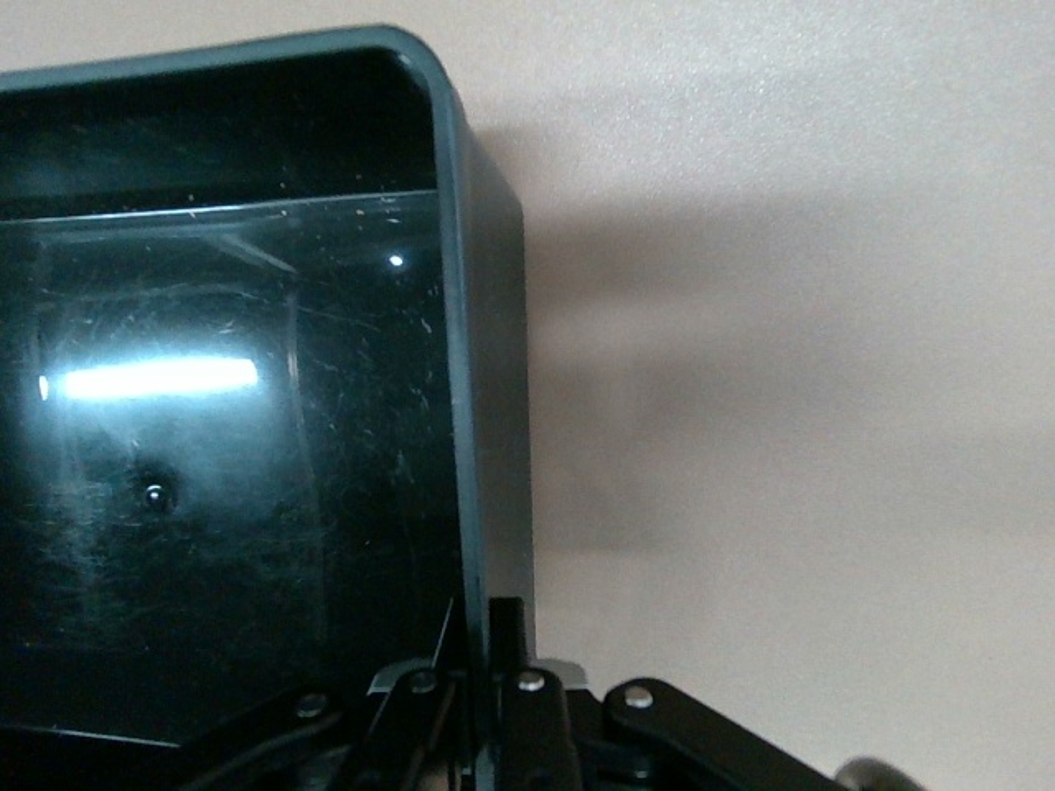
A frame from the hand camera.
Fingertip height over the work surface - 8.7cm
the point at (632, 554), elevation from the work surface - 0.0cm
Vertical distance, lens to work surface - 21.7cm
